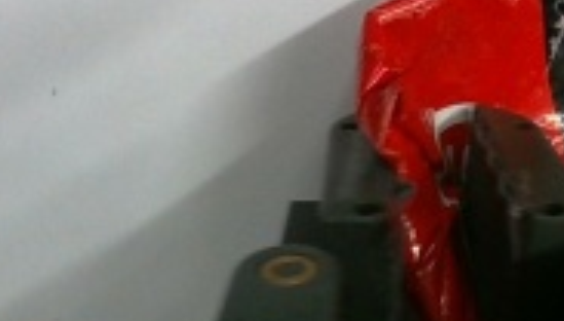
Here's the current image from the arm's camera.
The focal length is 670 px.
- I want to know how far the surface at x=343, y=233 is from the camera. Use mm.
- The surface at x=343, y=233 is at a depth of 72 mm.
- distance from camera to the surface at x=127, y=54, in mm?
- Seen from the camera, the surface at x=127, y=54 lies at a depth of 113 mm.
- Is the surface at x=75, y=177 less than 270 mm out from the lens? (Y/N)
- Y.
- what's the real distance the surface at x=127, y=54 to the surface at x=171, y=78
Use mm.
- The surface at x=127, y=54 and the surface at x=171, y=78 sit about 8 mm from each other.
- Please determine how far apart the surface at x=75, y=177 and the surface at x=343, y=233 are. Use mm.
- A string stretched from the surface at x=75, y=177 to the surface at x=343, y=233 would measure 52 mm.
- Based on this photo, what's the distance between the surface at x=158, y=29 and the surface at x=238, y=155, in mm?
- From the surface at x=158, y=29 to the surface at x=238, y=155 it is 25 mm.
- The surface at x=171, y=78 — depth, in mm?
- In this image, the depth of the surface at x=171, y=78 is roughly 112 mm.
- Is the surface at x=158, y=29 more than 200 mm from where the picture was taken? (Y/N)
- N.
